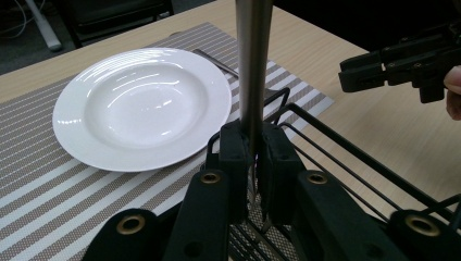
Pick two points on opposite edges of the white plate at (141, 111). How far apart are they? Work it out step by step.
Real size ≈ 20.4 cm
Edge pixels: (54, 132), (228, 88)
Apparent size = √((228 - 54)² + (132 - 88)²) = 179 px
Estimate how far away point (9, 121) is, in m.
0.303
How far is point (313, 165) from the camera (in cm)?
28.3
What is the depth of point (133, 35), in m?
0.442
